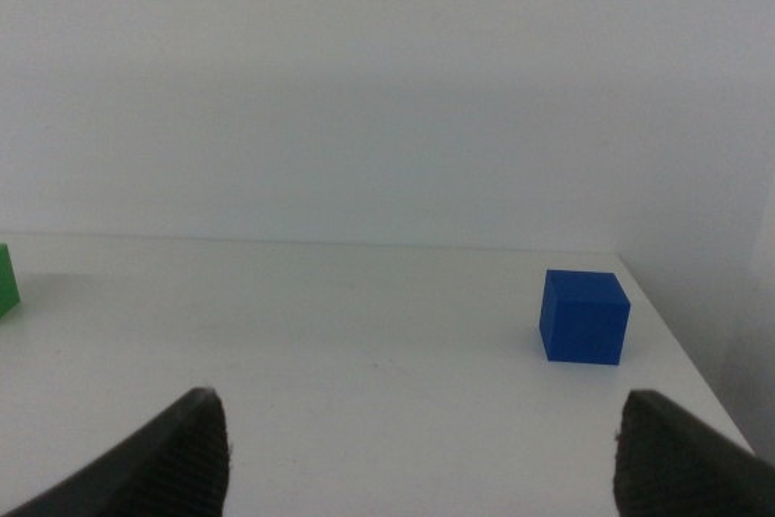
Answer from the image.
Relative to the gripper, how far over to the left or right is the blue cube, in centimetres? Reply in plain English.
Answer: 13 cm right to line up with the blue cube.
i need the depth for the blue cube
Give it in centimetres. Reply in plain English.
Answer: Looks like 46 cm.
